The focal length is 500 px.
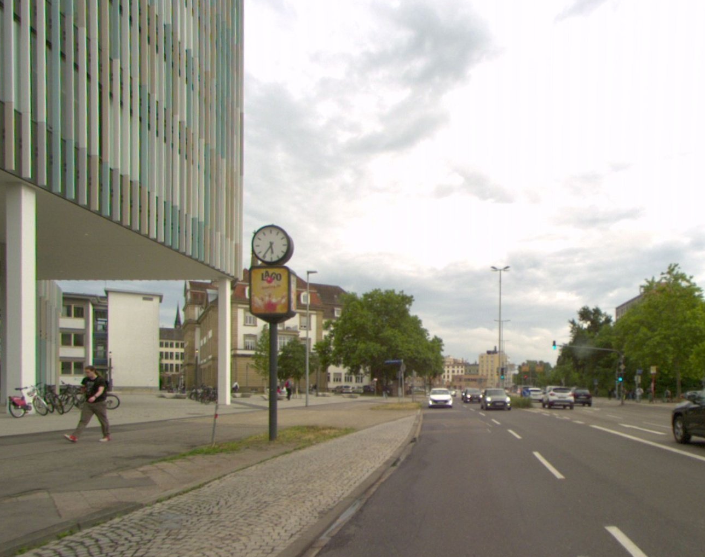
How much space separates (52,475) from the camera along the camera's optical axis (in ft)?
29.0

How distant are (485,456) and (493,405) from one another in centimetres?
2076

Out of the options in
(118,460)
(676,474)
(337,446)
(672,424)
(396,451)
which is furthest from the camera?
(672,424)

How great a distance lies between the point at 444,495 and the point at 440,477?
1435 mm

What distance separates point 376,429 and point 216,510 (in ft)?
39.2

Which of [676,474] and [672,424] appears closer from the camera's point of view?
[676,474]

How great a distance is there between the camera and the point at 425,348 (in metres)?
72.3

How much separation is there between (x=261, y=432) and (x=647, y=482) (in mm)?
12190

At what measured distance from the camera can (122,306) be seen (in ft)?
228

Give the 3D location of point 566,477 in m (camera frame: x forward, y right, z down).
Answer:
(7.80, 3.77, 3.43)

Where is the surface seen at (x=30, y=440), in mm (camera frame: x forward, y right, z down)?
(13395, -7536, 4033)

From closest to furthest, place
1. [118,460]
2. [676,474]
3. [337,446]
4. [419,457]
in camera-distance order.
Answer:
[676,474] < [118,460] < [419,457] < [337,446]

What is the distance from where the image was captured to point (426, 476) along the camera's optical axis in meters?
8.62

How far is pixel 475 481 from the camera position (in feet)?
25.2

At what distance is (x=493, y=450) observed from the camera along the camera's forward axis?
12033 mm

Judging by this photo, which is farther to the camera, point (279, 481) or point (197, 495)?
point (279, 481)

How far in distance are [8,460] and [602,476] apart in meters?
11.0

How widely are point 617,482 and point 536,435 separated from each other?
28.2ft

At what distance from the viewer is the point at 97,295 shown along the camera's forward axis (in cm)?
6488

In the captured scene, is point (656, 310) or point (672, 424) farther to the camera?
point (656, 310)

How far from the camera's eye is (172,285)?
37175mm

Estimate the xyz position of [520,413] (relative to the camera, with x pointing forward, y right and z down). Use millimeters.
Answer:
(28467, 10327, 8054)

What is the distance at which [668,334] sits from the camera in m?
40.3
